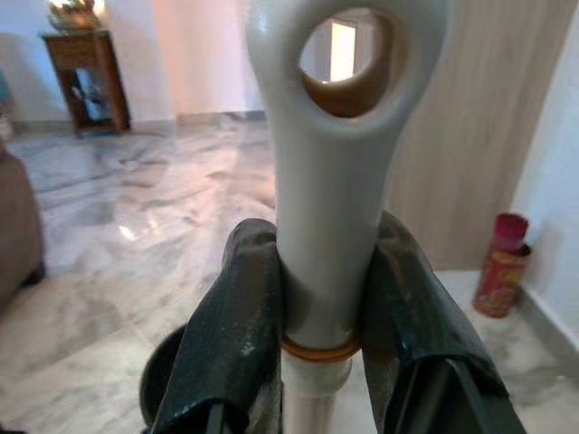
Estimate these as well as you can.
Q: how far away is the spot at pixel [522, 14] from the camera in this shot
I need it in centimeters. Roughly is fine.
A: The camera is 83 cm from the spot at pixel [522, 14].
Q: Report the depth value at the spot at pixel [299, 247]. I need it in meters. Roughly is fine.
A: 0.07 m or so.
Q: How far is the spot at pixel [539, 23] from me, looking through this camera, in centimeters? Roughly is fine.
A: About 83 cm from the camera.
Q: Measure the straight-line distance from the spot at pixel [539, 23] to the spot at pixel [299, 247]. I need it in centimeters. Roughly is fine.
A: Straight line: 104 cm.
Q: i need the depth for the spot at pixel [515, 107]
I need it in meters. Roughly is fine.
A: The camera is 0.92 m from the spot at pixel [515, 107].
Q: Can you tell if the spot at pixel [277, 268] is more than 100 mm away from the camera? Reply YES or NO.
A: NO
